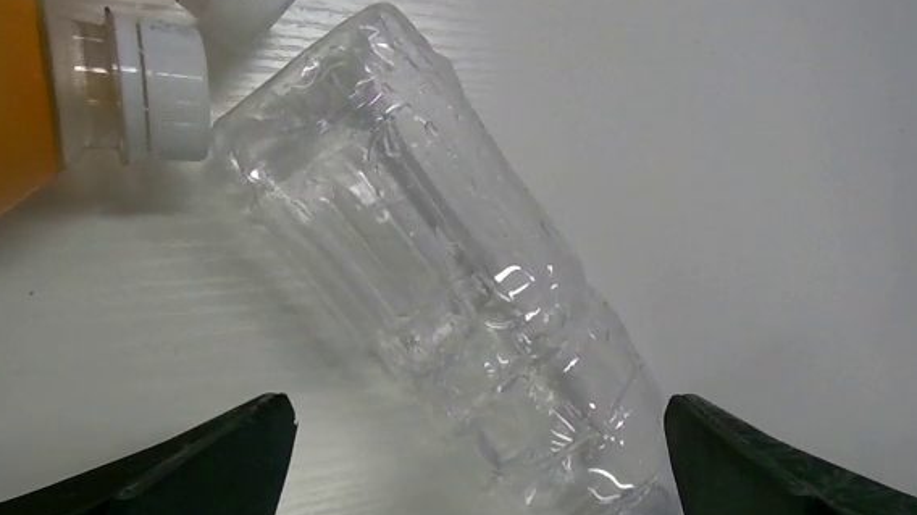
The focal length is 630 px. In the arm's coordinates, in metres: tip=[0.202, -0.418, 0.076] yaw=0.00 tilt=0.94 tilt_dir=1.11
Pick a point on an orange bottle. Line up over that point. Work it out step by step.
Orange bottle: pixel (71, 86)
Going straight down, the gripper lands at: (376, 372)
Offset right in the image ≈ -0.078 m
Offset up in the image ≈ 0.067 m
Image right, in the arm's axes = (cos(yaw), sin(yaw)) = (cos(0.00), sin(0.00)) = (1.000, 0.000)
Image up, in the arm's axes = (-sin(yaw), cos(yaw)) = (0.000, 1.000)
Move = offset right * image right + offset up * image up = -0.078 * (1.000, 0.000) + 0.067 * (0.000, 1.000) = (-0.078, 0.067) m
Target = tip + move = (0.202, -0.418) + (-0.078, 0.067) = (0.124, -0.351) m
Distance to move = sqrt((-0.078)^2 + 0.067^2) = 0.103 m
Lined up to begin with (within 0.02 m)? 0.103 >= 0.02, so no
